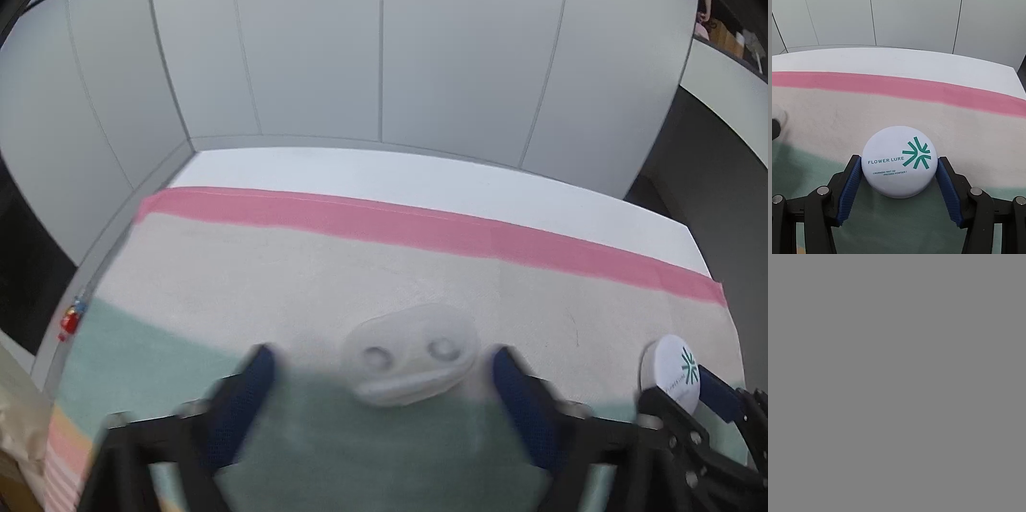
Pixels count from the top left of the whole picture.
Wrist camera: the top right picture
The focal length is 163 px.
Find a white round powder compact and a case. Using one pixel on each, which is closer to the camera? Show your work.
White round powder compact: at (899, 162), depth ≈ 10.4 cm
Case: at (774, 113), depth ≈ 14.2 cm
Compare the depths: 10.4 < 14.2
Answer: white round powder compact
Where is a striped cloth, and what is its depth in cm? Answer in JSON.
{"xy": [976, 131], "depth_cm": 12.4}
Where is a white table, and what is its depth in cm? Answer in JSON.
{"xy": [886, 59], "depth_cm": 18.5}
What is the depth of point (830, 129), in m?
0.130
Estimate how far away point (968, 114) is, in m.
0.134
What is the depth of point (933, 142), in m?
0.120
